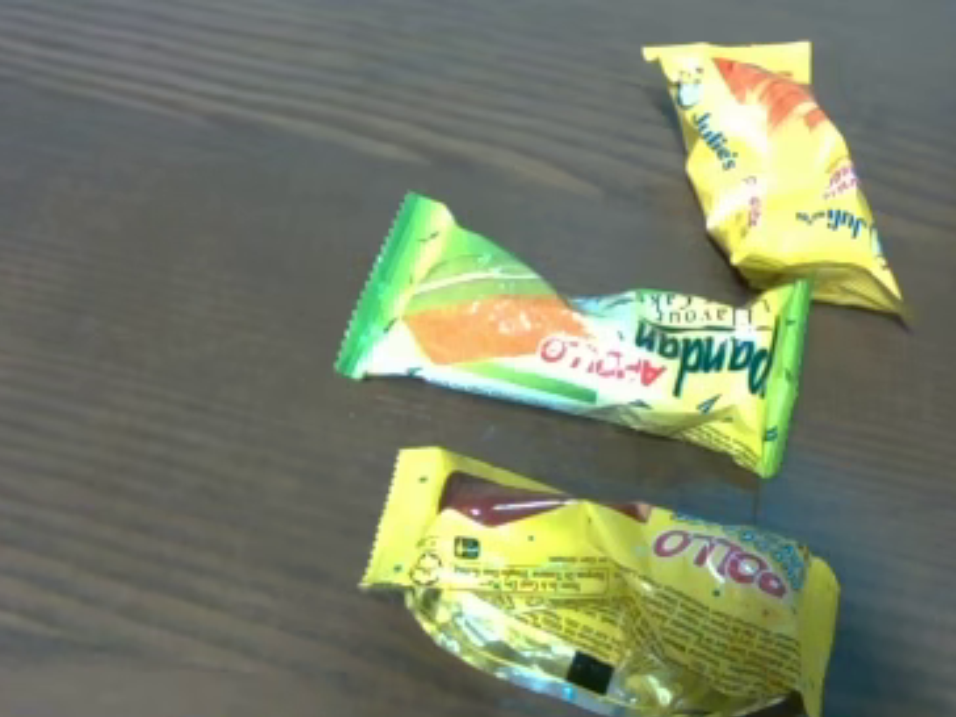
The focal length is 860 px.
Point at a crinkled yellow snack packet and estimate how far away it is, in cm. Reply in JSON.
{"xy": [647, 613], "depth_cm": 18.4}
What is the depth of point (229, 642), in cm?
19.6
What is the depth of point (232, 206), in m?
0.27
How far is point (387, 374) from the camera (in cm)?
23.4
